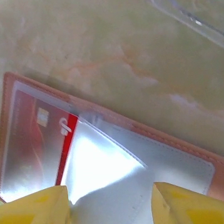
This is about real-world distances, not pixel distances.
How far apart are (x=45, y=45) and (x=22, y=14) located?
0.104 ft

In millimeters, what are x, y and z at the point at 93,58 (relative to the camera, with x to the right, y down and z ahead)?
(-11, -32, 141)

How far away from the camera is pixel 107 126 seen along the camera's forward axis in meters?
0.14

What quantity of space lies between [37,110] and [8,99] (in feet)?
0.11

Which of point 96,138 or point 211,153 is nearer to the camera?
point 211,153

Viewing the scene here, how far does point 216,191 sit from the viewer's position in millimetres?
115

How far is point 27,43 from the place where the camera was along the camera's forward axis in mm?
167

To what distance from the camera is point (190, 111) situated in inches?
4.61

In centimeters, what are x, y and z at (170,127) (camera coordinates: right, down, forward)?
(2.9, 0.8, 12.3)

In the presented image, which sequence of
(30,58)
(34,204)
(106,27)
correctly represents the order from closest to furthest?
(34,204) < (106,27) < (30,58)

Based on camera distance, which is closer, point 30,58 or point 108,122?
point 108,122

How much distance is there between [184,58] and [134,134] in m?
0.05

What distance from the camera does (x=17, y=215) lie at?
7.2 cm

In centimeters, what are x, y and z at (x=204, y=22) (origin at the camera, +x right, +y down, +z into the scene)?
(4.2, -4.0, 10.9)

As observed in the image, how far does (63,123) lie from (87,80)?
0.101 feet

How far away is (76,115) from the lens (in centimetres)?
14.4

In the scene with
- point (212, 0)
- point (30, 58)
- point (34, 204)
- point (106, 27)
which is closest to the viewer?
point (34, 204)

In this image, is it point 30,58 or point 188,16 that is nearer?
point 188,16

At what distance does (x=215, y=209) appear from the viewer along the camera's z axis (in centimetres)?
7.3

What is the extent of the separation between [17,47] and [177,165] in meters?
0.14

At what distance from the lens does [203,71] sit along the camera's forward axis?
0.367ft

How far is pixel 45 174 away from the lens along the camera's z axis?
166 millimetres
